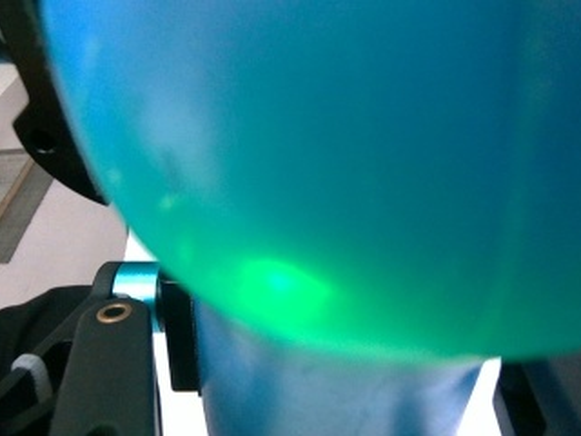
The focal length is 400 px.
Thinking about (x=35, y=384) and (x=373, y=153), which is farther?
(x=35, y=384)

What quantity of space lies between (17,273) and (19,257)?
62 mm

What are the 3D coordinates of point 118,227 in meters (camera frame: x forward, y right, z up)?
(1.200, -0.536, -0.031)

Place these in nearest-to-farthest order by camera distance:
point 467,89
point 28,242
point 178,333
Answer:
point 467,89, point 178,333, point 28,242

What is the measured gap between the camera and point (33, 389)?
0.219ft

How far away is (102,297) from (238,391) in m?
0.038

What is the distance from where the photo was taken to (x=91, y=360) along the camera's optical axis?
6.1cm

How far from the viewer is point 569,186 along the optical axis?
4.4 centimetres

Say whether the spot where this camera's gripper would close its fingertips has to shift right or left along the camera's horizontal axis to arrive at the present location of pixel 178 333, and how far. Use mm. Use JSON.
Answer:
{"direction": "left", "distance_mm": 29}

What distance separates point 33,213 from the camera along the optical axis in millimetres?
1243

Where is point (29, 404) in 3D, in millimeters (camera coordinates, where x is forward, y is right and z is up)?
(66, -45, -32)

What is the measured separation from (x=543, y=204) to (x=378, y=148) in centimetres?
1.9

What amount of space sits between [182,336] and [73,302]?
319 mm

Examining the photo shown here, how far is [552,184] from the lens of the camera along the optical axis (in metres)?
0.044

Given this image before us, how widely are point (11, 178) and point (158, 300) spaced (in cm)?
157.5

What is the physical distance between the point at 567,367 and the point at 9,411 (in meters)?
0.091

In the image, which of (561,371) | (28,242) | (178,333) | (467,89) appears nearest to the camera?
(467,89)

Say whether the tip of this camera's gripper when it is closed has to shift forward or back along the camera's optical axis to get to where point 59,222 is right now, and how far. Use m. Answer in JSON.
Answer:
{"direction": "forward", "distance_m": 1.105}

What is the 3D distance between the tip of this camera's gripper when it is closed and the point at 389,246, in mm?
66

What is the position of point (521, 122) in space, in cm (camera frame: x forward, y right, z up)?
(4.2, 2.4, 1.0)

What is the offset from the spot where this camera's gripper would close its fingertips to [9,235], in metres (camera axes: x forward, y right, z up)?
(1.060, -0.878, -0.048)

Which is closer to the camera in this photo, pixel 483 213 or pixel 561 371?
pixel 483 213

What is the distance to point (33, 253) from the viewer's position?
3.689 ft

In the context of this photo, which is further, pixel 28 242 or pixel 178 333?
pixel 28 242

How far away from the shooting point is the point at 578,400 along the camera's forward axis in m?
0.062

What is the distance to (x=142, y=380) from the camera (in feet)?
0.191

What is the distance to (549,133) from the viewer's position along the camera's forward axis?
0.042 metres
